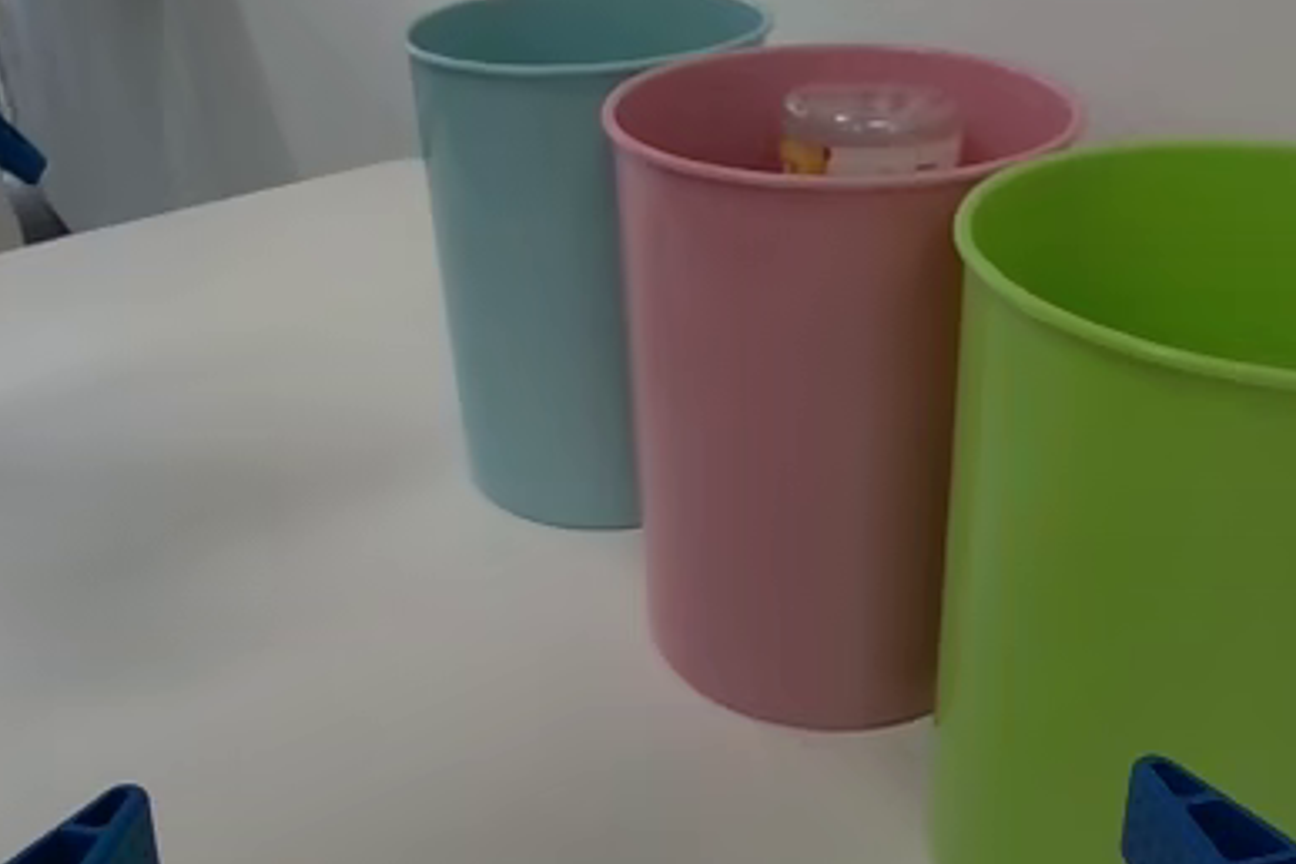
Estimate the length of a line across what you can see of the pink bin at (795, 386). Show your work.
Real span ≈ 26.3 cm
Edge pixels: (696, 683), (860, 47)
Span in pixels = √((860 - 696)² + (683 - 47)²) = 657 px
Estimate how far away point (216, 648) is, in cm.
53.7
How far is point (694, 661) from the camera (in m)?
0.49
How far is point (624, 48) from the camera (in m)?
0.65
